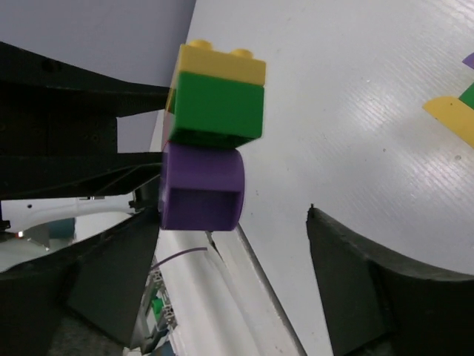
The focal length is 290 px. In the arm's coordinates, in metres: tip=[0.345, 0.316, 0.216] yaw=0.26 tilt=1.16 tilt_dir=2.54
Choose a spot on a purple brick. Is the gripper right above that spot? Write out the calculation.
Purple brick: pixel (203, 178)
Going straight down, the gripper lands at: (423, 184)
Offset right in the picture ≈ 0.022 m (measured in the arm's xy plane; from this camera angle, the point appears left of the landing spot)
Offset up in the picture ≈ 0.021 m
Picture right, in the arm's axes = (cos(yaw), sin(yaw)) = (cos(0.26), sin(0.26)) = (0.966, 0.257)
Picture up, in the arm's axes = (-sin(yaw), cos(yaw)) = (-0.257, 0.966)
Move = offset right × picture right + offset up × picture up = 0.022 × (0.966, 0.257) + 0.021 × (-0.257, 0.966) = (0.016, 0.026) m
Target = tip + move = (0.345, 0.316) + (0.016, 0.026) = (0.361, 0.342) m
Length of the move = √(0.016² + 0.026²) = 0.031 m
Lined up (within 0.02 m)? 0.031 ≥ 0.02, so no
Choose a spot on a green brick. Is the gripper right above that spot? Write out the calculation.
Green brick: pixel (218, 111)
Going straight down, the gripper lands at: (423, 184)
Offset right in the picture ≈ 0.032 m (measured in the arm's xy plane; from this camera angle, the point appears left of the landing spot)
Offset up in the picture ≈ 0.046 m
Picture right, in the arm's axes = (cos(yaw), sin(yaw)) = (cos(0.26), sin(0.26)) = (0.966, 0.257)
Picture up, in the arm's axes = (-sin(yaw), cos(yaw)) = (-0.257, 0.966)
Move = offset right × picture right + offset up × picture up = 0.032 × (0.966, 0.257) + 0.046 × (-0.257, 0.966) = (0.019, 0.053) m
Target = tip + move = (0.345, 0.316) + (0.019, 0.053) = (0.364, 0.369) m
Length of the move = √(0.019² + 0.053²) = 0.056 m
Lined up (within 0.02 m)? 0.056 ≥ 0.02, so no
